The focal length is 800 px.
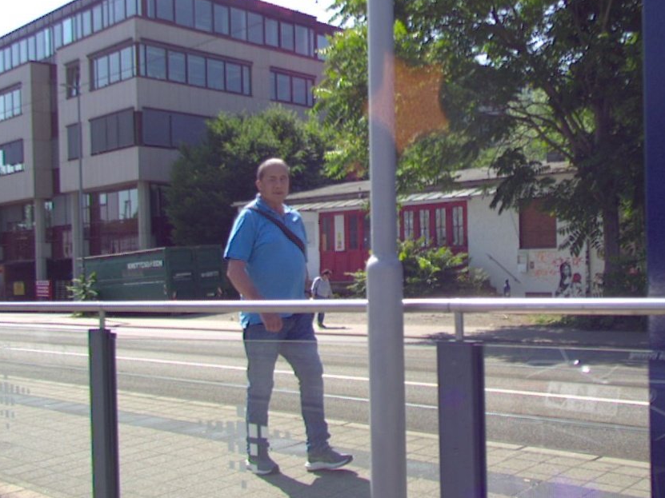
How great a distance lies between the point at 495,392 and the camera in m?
8.12

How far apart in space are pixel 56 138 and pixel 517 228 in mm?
36033

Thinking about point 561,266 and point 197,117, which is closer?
point 561,266

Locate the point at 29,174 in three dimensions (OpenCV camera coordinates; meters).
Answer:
(-18.92, -4.50, 52.06)

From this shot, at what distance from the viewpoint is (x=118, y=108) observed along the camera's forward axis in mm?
43898

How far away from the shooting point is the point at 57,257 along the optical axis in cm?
5193

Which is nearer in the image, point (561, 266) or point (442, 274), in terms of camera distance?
point (442, 274)

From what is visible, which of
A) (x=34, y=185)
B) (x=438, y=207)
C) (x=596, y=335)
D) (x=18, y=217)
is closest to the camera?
(x=596, y=335)

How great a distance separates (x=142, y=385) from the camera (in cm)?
1025

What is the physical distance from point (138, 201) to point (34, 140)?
7.25m

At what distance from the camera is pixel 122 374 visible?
452 inches

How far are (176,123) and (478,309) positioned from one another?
43.4m

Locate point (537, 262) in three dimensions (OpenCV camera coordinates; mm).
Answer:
(6507, 421, 24778)

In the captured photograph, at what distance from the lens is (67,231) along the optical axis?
51.1 metres

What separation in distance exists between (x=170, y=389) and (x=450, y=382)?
10.8 feet

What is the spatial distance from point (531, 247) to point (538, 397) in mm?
17916

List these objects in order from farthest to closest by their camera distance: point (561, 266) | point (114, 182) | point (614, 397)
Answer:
point (114, 182)
point (561, 266)
point (614, 397)

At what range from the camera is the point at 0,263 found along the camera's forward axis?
57935 millimetres

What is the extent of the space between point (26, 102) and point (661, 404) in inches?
2020

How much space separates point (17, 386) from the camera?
895 cm

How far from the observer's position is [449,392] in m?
8.25

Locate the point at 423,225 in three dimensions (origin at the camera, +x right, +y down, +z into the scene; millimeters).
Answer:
(3295, -815, 28132)

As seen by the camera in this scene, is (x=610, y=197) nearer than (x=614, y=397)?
No
